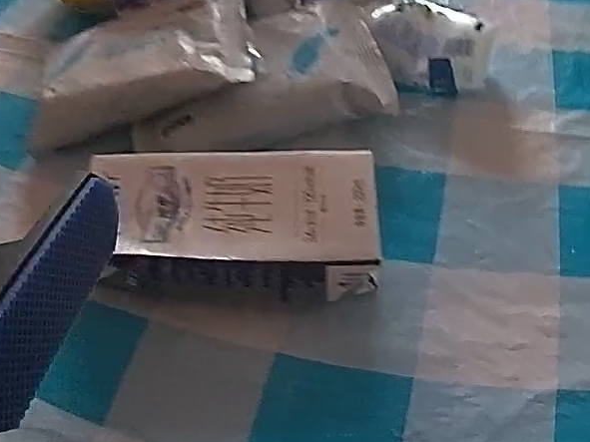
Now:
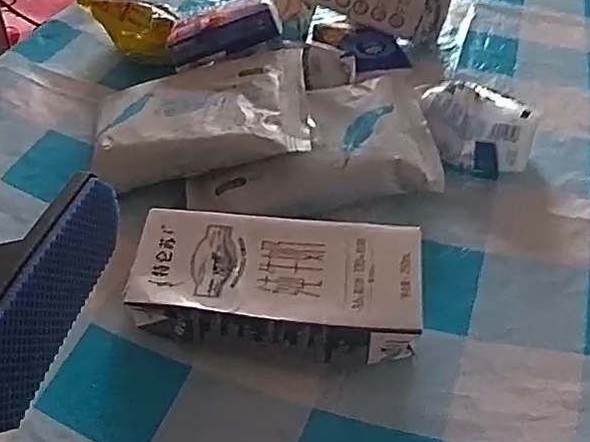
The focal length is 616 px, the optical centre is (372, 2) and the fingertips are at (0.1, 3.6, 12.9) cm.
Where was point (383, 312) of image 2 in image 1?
[337, 244]
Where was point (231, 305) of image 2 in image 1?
[179, 249]
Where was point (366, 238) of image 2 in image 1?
[315, 166]
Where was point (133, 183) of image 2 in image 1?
[82, 134]
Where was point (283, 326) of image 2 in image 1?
[234, 267]
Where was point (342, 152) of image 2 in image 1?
[288, 79]
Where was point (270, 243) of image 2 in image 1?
[215, 180]
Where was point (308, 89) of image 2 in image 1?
[250, 18]
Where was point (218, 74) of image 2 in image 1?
[157, 12]
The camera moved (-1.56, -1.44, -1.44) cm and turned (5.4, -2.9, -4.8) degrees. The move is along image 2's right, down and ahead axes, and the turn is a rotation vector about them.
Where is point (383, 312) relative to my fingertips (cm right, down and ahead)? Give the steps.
Same point in image 1: (337, 244)
Lens distortion: too large to triangulate
Depth ≈ 23.4 cm
Right of the camera ≈ 0.4 cm
Down from the camera ≈ 13.0 cm
Offset = (right, down, depth) - fingertips = (0.4, 13.0, 23.4) - (0.1, 3.6, 12.9) = (0.3, 9.4, 10.5) cm
If I closed now, would that point be between the fingertips? no
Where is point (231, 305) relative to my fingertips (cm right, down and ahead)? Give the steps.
Same point in image 1: (179, 249)
Lens distortion: too large to triangulate
Depth ≈ 23.1 cm
Right of the camera ≈ -5.9 cm
Down from the camera ≈ 12.7 cm
Offset = (right, down, depth) - fingertips = (-5.9, 12.7, 23.1) - (0.1, 3.6, 12.9) = (-6.0, 9.1, 10.2) cm
If I closed now, would that point be between the fingertips? no
